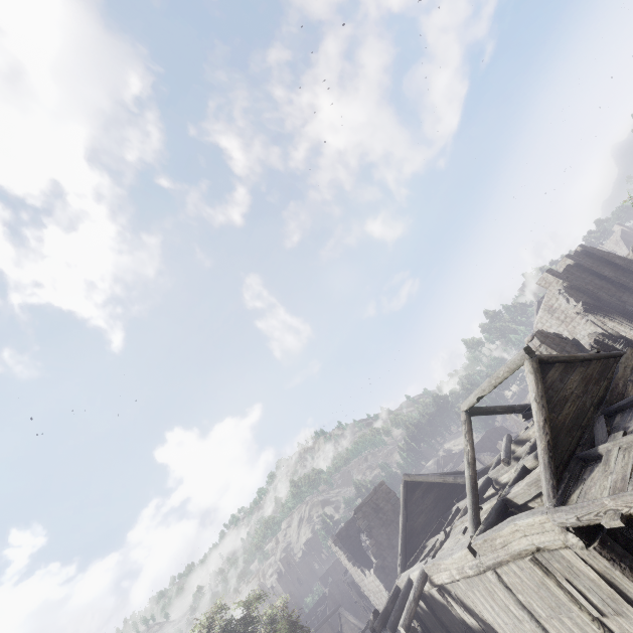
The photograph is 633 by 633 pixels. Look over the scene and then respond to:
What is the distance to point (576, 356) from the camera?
39.5 feet

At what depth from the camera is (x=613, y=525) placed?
6.71 metres

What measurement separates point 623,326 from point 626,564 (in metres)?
23.5

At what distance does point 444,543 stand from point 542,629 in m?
5.60

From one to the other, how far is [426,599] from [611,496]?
43.1ft

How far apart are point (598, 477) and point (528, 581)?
4.34m

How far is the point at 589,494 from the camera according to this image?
7869 mm

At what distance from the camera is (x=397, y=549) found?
2650 centimetres

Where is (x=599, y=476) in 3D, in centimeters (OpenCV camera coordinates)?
(704, 399, 803)

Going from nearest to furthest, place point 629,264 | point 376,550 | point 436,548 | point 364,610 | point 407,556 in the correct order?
point 436,548, point 407,556, point 376,550, point 629,264, point 364,610

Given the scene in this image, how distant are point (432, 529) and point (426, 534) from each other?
1.73ft

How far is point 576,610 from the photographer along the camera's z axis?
338 inches

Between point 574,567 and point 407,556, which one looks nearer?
point 574,567

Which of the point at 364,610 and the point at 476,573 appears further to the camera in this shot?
the point at 364,610

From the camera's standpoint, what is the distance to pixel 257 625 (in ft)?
63.1

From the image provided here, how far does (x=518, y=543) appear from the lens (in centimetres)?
938

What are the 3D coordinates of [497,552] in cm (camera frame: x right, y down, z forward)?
(578, 755, 1026)

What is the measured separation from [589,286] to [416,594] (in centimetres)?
2799

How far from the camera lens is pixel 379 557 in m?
26.0

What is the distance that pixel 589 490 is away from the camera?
7991mm

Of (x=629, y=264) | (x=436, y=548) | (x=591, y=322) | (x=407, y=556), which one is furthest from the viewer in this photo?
(x=629, y=264)

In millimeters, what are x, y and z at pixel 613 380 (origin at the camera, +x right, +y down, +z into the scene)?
(10647, 2320, 11600)

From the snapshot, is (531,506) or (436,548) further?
(436,548)
